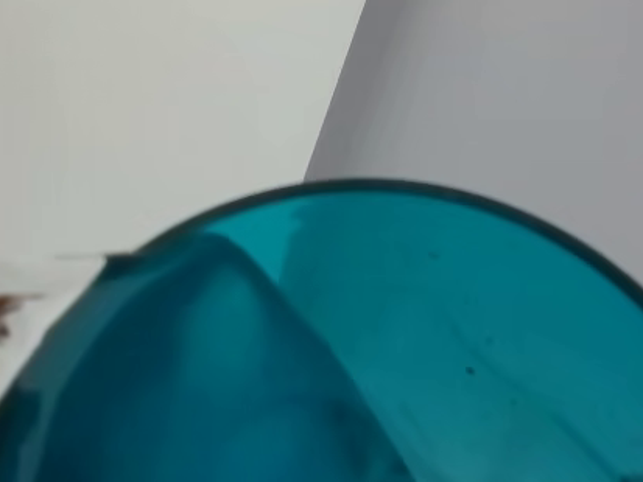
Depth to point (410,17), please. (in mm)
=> Depth: 449 mm.
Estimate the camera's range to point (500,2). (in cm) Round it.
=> 44 cm from the camera.
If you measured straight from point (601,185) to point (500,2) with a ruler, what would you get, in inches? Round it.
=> It's about 4 in.
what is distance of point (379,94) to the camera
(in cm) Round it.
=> Roughly 44 cm.
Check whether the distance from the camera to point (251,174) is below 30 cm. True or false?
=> false
